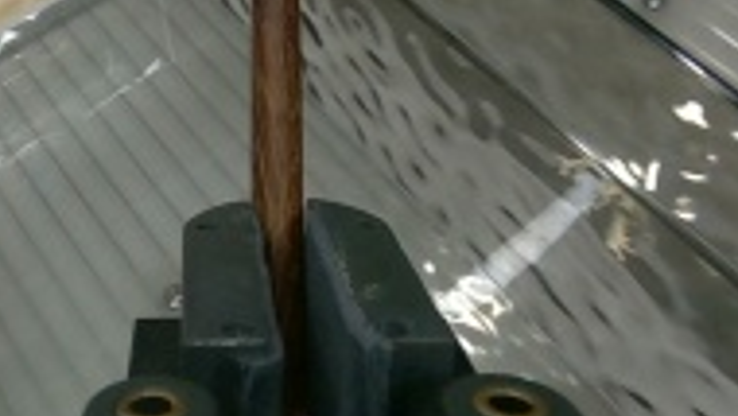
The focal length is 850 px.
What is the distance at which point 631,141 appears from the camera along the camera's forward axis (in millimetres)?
220

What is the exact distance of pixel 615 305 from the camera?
7.85 inches

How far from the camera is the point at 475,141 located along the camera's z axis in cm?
20.8

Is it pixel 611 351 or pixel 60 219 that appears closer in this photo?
pixel 611 351

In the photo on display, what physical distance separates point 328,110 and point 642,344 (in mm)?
115

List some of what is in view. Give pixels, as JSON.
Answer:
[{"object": "single wooden chopstick", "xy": [273, 40]}]

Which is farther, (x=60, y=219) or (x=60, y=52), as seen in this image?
(x=60, y=52)

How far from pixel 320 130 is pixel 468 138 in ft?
0.228

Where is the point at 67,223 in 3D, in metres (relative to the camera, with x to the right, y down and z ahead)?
(-0.093, 0.005, 0.248)

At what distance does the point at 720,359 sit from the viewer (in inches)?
7.12

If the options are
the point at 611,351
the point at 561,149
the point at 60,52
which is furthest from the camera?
the point at 60,52

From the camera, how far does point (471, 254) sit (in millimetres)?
243

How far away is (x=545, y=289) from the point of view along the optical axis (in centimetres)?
22.2

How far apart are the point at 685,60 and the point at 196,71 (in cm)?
15.1

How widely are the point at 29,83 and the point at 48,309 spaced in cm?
8.6

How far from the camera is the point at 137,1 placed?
0.292 metres

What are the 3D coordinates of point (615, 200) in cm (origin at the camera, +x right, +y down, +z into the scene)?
(4.7, -0.1, 17.8)

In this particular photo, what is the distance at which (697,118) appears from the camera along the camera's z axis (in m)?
0.197
